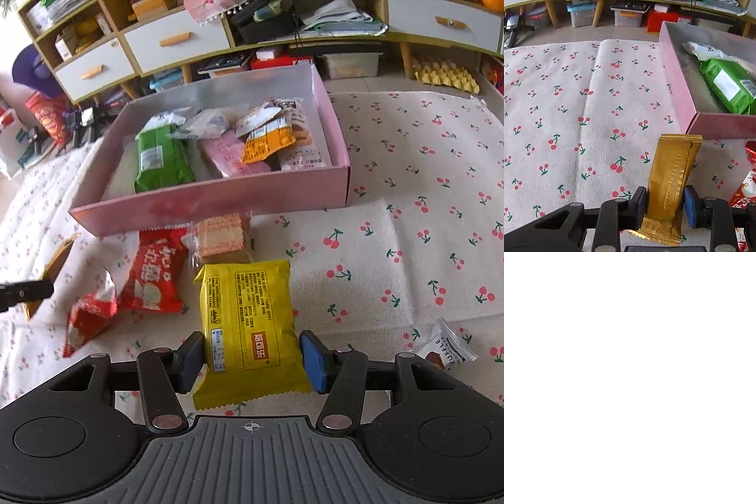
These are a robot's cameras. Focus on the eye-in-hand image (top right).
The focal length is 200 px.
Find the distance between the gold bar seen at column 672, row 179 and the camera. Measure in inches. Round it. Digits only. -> 5
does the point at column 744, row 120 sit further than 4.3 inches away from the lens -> Yep.
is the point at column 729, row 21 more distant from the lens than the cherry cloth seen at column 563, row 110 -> Yep.
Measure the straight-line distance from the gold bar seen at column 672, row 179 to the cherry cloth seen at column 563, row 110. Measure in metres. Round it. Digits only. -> 0.16
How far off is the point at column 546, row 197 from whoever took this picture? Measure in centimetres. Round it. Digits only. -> 17
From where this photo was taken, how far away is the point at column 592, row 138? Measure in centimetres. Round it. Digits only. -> 21
